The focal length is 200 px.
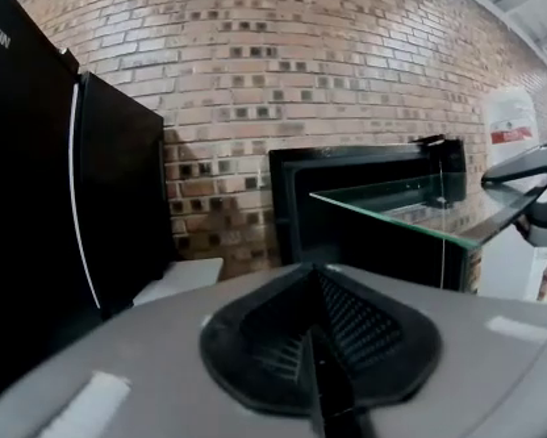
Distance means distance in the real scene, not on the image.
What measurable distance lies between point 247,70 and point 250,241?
1.924 ft

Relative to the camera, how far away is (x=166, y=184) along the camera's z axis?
61.9 cm

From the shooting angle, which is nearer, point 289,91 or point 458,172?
point 458,172

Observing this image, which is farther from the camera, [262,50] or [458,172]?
[262,50]

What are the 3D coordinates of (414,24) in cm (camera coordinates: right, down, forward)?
(69.1, -94.2, 52.0)

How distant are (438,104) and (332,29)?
61.6 centimetres

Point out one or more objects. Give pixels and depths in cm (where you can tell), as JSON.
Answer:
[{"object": "fridge", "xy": [363, 188]}, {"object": "brick wall", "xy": [278, 33], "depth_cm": 52.0}, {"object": "glass shelf", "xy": [416, 205]}]

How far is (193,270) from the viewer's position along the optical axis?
23.63 inches

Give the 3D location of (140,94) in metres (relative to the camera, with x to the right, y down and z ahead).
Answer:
(-0.477, -0.394, 0.538)

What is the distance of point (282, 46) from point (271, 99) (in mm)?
216

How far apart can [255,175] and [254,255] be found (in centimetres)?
27.4

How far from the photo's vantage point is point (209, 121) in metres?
0.59

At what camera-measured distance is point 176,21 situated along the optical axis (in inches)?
18.69

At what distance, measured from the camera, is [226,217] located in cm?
66.3

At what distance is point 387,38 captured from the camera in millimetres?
541

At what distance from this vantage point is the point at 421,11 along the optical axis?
49.6cm

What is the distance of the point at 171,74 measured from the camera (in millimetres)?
532

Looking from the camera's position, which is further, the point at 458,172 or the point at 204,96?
the point at 204,96
